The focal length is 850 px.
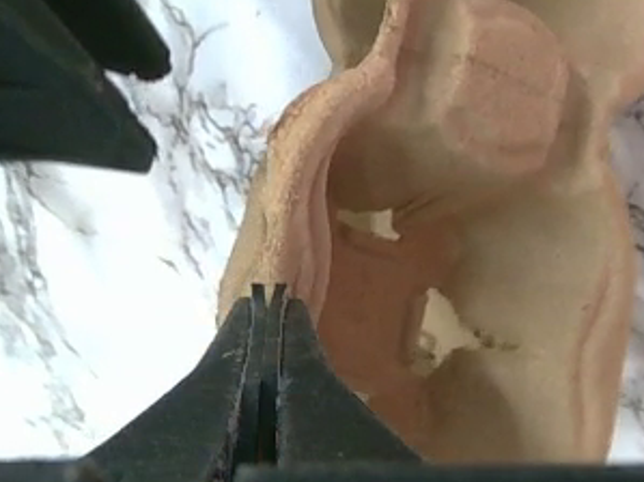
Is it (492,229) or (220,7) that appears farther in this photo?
(220,7)

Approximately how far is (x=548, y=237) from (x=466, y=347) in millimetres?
35

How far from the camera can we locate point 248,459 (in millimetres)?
86

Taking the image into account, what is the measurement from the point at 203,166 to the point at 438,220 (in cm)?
16.5

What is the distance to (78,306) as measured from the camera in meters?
0.389

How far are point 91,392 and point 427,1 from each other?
27.1cm

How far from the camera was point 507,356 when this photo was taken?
0.215 metres

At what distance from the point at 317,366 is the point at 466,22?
95 mm

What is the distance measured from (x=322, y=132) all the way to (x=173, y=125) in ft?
0.724

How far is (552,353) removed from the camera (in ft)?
0.690

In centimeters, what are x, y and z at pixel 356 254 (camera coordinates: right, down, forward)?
(0.8, 0.3, 20.5)

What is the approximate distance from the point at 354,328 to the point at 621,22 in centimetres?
10.4

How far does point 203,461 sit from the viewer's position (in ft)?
0.266

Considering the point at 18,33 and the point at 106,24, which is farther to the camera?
the point at 106,24

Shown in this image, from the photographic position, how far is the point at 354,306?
0.676 feet

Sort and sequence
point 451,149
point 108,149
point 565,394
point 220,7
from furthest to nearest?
point 220,7 > point 108,149 > point 565,394 > point 451,149

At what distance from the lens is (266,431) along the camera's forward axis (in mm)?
91

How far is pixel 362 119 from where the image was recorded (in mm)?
174

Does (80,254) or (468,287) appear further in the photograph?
(80,254)

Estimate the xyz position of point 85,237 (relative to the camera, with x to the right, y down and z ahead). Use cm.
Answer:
(-10.9, -0.2, 38.9)

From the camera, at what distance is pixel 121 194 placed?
37.9cm

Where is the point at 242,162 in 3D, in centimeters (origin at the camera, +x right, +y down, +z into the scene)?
(-3.3, -3.3, 34.9)

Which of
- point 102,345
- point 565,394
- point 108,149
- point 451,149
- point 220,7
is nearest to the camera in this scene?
point 451,149
